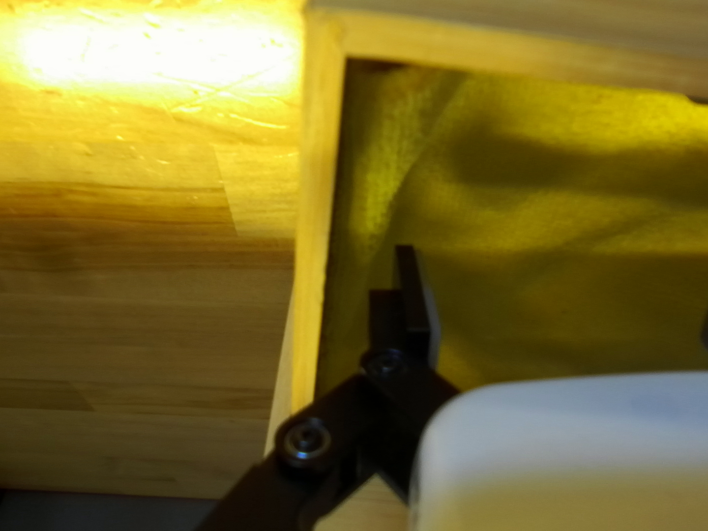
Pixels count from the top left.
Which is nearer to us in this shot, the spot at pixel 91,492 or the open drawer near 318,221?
The open drawer near 318,221 is nearer.

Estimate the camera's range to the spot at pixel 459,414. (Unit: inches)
About 2.9 in.

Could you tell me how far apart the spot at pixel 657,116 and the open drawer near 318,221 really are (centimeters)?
~10.3 cm

